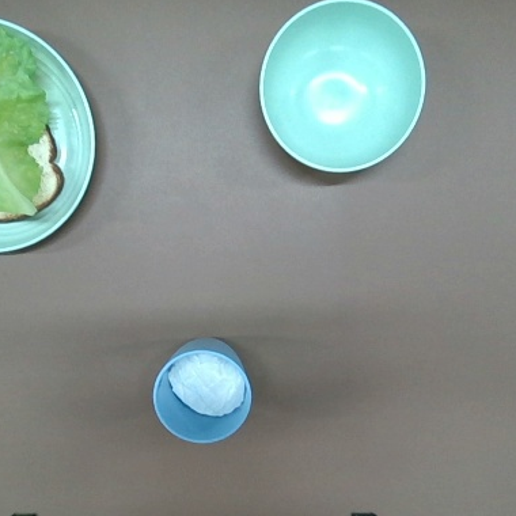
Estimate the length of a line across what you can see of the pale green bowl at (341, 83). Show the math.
Real size ≈ 13.4 cm
Edge pixels: (260, 84), (424, 84)
Apparent size = 424 - 260 = 164 px
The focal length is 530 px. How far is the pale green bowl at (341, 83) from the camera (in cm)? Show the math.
Depth = focal length · real size / apparent size = 530 · 13.4 / 164 = 43.3 cm
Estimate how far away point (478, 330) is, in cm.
51.9
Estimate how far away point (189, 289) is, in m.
0.51
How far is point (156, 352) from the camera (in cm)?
52.2
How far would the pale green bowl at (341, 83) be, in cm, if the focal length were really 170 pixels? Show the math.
Depth = focal length · real size / apparent size = 170 · 13.4 / 164 = 13.9 cm
